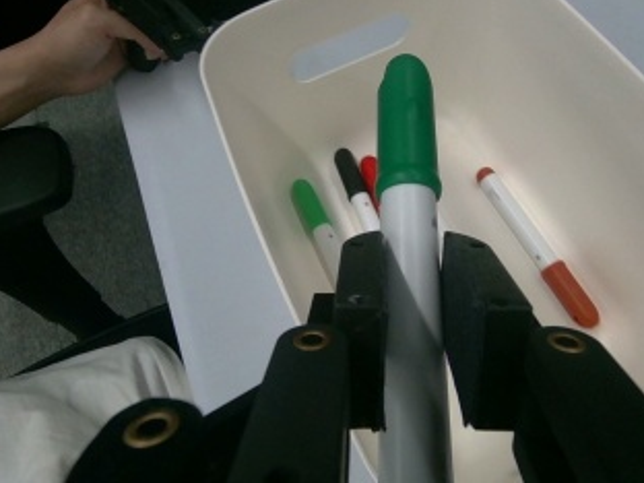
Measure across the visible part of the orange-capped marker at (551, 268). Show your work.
Physical span ~ 13.2 cm
Endpoints: (480, 169), (593, 325)
Span in the image = sqrt((593 - 480)**2 + (325 - 169)**2) = 193 px
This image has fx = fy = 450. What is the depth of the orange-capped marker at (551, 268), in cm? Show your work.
Depth = focal length * physical span / span in the image = 450 * 13.2 / 193 = 30.8 cm
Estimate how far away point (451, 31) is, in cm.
30.0
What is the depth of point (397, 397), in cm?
8.3
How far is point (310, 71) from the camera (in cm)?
30.3
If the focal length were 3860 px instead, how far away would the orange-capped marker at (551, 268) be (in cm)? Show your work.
Depth = focal length * physical span / span in the image = 3860 * 13.2 / 193 = 264.0 cm
